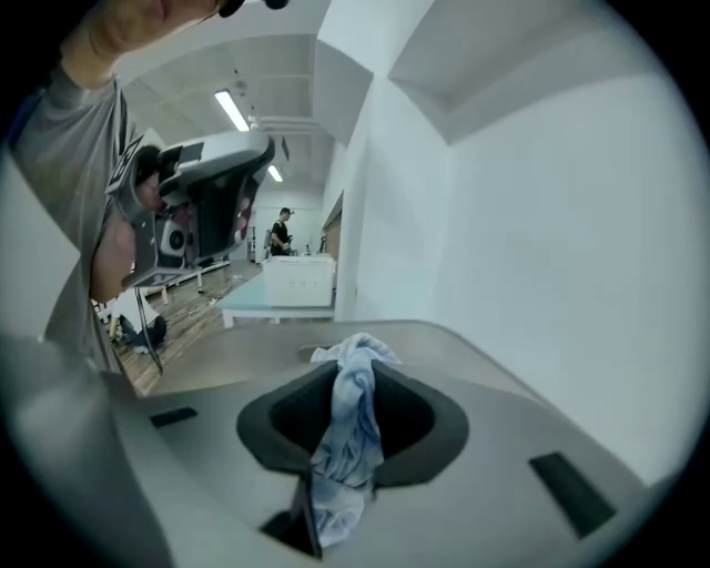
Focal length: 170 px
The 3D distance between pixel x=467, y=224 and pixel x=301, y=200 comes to 445 centimeters.
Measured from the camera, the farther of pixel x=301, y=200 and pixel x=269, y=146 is pixel x=301, y=200.
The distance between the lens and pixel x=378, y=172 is 29 centimeters.
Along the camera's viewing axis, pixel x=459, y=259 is 30 centimeters out.
